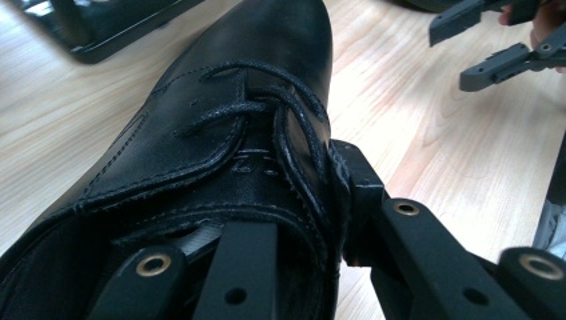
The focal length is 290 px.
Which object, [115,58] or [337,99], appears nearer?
[115,58]

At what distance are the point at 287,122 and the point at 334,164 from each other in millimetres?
19

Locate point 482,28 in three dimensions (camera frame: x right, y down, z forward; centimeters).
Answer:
(25.1, -16.4, 35.8)

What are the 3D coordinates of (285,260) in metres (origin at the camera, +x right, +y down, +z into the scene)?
(0.001, 0.026, 0.075)

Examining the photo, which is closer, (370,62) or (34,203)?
(34,203)

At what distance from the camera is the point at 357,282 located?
0.20 m

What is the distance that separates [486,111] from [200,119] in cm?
32.5

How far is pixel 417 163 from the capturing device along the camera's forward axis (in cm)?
24.8

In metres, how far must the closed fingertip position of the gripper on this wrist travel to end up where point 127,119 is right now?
0.14

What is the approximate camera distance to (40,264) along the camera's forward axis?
0.07 meters

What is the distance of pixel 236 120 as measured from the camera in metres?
0.08

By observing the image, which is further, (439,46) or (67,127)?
(439,46)

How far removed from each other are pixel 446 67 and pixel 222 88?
0.991 feet

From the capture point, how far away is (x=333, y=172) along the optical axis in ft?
0.28

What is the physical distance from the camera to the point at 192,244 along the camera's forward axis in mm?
67

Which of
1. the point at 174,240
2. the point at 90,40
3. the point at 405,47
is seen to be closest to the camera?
the point at 174,240

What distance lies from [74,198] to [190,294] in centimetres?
3.6

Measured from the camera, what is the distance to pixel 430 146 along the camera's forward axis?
260 millimetres

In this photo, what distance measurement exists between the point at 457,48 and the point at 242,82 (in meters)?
0.33

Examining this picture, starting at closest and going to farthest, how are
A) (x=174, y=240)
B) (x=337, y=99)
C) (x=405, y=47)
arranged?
(x=174, y=240) < (x=337, y=99) < (x=405, y=47)

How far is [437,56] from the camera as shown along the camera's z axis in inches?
12.26

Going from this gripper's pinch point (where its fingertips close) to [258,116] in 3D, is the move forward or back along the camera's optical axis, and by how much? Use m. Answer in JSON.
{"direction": "back", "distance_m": 0.027}

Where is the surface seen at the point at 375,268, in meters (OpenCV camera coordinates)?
(0.026, 0.030, 0.080)

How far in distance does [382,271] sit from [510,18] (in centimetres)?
28.7

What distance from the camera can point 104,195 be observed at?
0.07 m

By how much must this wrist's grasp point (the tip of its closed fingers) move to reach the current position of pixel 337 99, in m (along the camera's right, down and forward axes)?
(0.037, -0.058, 0.137)

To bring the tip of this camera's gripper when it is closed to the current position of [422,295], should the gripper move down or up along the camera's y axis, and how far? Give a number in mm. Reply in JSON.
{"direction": "down", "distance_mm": 18}
